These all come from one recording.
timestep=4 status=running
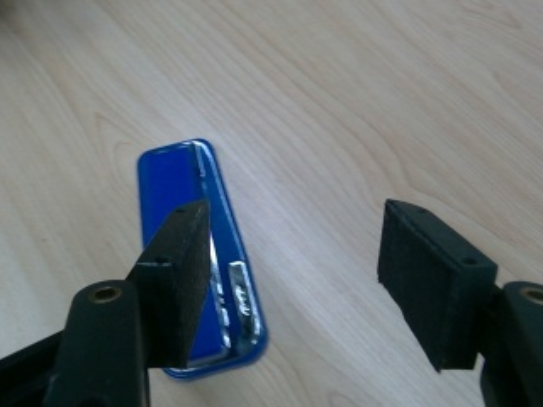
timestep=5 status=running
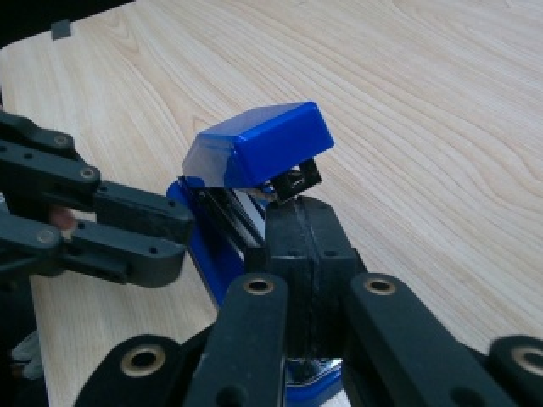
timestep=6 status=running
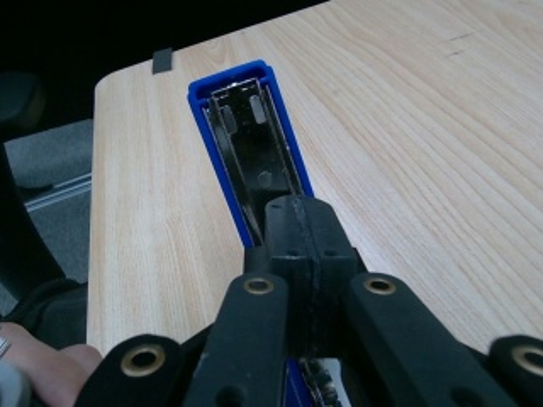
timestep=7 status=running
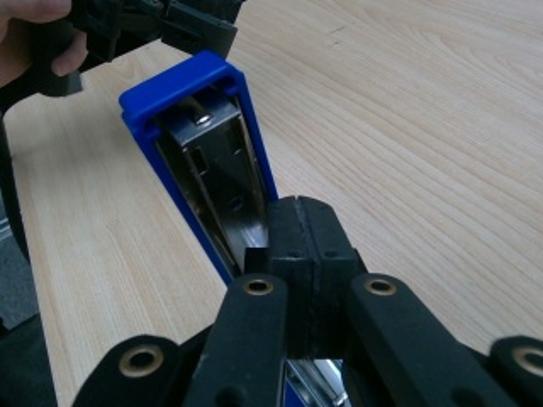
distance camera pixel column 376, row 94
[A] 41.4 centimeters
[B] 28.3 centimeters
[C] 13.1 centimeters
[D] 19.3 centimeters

[B]

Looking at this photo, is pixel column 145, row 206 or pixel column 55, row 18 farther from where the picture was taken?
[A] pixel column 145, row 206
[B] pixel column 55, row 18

[A]

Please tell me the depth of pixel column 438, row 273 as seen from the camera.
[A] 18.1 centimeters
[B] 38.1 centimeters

[A]

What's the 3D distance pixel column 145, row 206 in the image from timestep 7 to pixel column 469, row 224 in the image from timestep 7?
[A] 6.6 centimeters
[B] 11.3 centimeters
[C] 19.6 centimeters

[C]

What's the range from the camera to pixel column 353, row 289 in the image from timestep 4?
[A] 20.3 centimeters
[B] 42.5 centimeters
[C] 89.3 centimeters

[A]

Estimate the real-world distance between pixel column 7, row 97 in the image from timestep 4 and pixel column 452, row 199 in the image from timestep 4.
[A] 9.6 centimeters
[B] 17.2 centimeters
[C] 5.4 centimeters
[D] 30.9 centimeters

[D]

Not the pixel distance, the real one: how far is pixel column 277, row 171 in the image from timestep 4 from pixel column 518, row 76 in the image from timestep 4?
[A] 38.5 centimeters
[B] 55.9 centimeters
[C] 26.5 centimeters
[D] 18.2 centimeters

[D]

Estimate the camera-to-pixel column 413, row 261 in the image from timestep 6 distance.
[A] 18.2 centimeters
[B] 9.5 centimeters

[A]

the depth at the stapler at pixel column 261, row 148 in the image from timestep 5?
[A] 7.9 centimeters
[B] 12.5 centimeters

[A]

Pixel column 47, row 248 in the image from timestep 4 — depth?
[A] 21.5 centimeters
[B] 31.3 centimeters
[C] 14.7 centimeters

[A]

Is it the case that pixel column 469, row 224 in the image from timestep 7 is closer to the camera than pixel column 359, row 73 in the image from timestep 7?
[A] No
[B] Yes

[B]

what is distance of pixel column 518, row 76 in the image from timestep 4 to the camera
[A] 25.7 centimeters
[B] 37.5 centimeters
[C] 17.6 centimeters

[A]

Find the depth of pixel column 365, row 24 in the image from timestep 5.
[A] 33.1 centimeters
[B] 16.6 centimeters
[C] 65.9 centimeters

[A]

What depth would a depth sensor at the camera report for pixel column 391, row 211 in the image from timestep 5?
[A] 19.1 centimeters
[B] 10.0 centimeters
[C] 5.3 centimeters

[A]

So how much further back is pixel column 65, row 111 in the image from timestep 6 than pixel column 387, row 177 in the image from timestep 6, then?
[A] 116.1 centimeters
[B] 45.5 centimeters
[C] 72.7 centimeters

[C]

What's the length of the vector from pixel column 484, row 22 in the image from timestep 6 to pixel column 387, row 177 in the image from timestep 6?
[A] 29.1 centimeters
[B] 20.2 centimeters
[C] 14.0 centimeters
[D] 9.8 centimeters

[B]

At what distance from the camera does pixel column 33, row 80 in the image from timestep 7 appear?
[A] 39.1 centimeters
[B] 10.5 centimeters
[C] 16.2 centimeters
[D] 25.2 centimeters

[D]

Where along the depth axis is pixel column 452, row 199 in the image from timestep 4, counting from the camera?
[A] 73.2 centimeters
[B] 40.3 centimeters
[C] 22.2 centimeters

[C]

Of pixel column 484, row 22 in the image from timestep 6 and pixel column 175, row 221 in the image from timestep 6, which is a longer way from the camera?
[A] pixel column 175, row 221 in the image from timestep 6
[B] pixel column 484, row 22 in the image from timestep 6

[B]

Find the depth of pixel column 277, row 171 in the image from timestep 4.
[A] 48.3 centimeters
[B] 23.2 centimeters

[B]

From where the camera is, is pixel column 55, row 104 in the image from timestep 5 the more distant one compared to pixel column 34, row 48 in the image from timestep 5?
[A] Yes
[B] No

[B]

